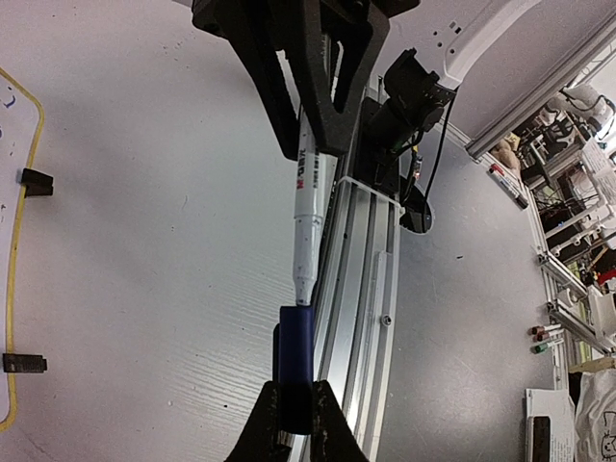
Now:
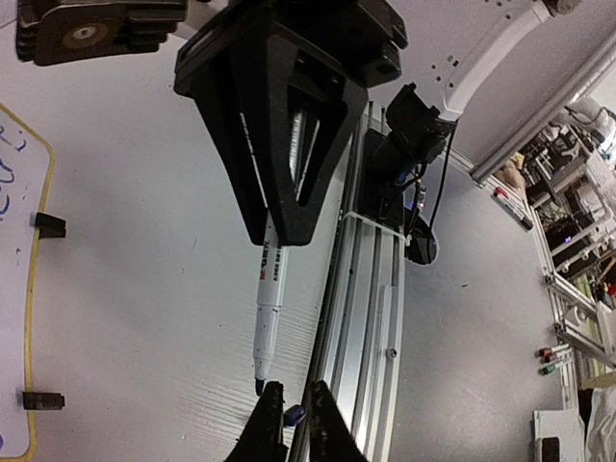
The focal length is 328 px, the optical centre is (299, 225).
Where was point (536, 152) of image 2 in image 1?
[531, 136]
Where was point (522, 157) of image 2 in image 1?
[517, 139]
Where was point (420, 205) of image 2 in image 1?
[416, 174]
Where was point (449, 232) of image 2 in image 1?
[444, 203]
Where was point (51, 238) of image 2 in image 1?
[38, 195]
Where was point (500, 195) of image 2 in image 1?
[495, 172]
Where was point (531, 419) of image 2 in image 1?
[523, 396]
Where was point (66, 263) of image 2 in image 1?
[53, 221]
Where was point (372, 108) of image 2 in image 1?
[370, 77]
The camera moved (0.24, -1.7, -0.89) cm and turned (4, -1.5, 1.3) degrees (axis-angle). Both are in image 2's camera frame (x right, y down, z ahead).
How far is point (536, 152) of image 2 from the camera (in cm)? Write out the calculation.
In image 1: (531, 136)
Lens distortion: too large to triangulate
Estimated depth ≈ 208.6 cm
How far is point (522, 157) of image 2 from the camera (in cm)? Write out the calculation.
In image 1: (517, 139)
Lens distortion: too large to triangulate
Estimated depth ≈ 129.2 cm
